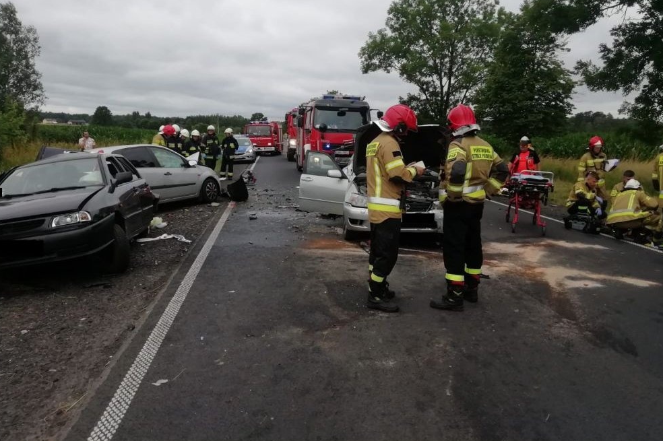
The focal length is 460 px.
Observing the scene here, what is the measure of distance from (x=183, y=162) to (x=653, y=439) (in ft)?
34.0

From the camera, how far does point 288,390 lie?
10.2ft

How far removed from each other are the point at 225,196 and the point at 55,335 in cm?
858

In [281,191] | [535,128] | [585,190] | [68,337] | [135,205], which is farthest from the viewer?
[535,128]

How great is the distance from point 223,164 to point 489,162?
44.0 feet

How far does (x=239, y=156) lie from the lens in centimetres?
2500

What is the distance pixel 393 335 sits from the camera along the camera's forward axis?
13.1 ft

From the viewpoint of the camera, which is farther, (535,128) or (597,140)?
(535,128)

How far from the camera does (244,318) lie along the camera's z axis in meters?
4.35

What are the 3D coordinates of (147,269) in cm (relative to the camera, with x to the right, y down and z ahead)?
(-243, 65, 613)

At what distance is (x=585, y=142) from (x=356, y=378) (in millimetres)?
24325

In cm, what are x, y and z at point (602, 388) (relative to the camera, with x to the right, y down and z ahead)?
(187, 116, 317)

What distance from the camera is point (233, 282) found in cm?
546

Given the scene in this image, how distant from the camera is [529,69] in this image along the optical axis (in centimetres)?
1982

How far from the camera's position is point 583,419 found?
2804 millimetres

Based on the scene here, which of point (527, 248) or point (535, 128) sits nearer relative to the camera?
point (527, 248)

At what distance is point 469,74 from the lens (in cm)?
3405

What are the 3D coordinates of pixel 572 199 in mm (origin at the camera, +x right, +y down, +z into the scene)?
(4976, -431, 9490)

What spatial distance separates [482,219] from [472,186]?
5.93 meters

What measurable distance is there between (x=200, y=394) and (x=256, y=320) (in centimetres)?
127

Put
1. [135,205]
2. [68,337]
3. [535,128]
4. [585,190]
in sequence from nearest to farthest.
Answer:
1. [68,337]
2. [135,205]
3. [585,190]
4. [535,128]

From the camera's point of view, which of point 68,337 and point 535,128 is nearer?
point 68,337

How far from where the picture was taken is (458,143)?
186 inches
